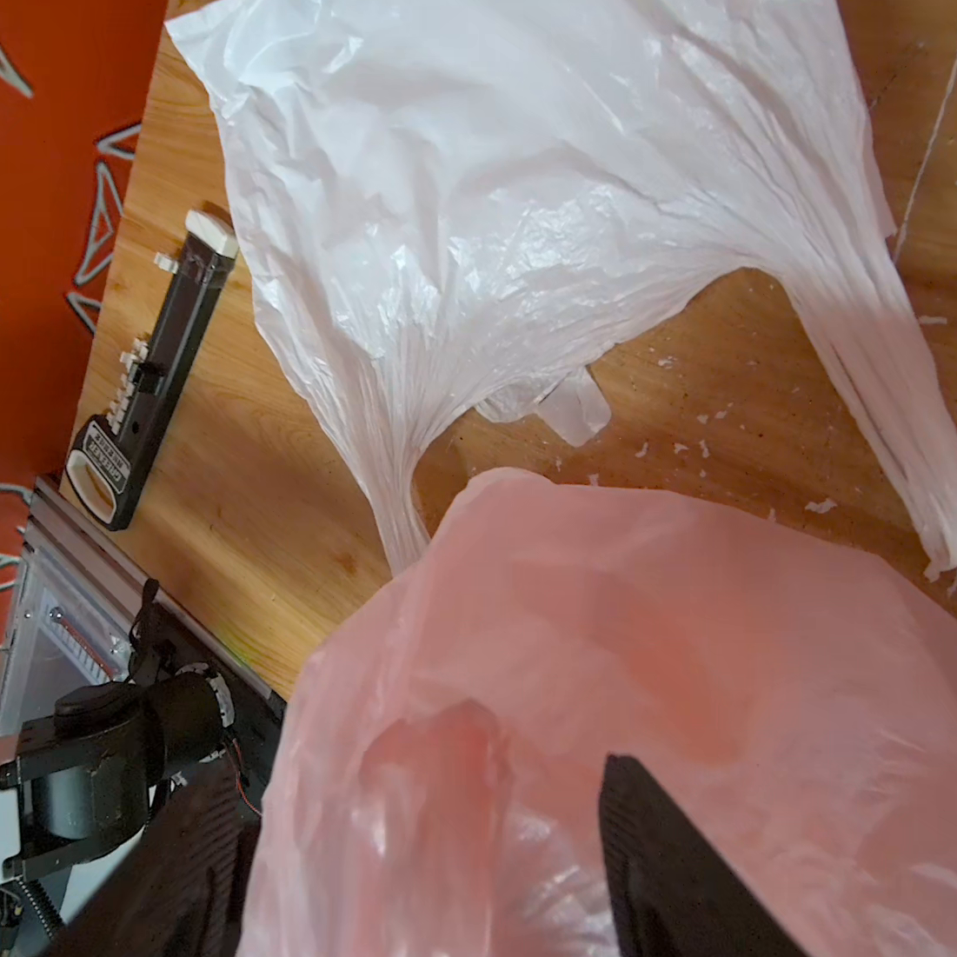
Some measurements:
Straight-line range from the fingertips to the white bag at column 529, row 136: 32.0 cm.
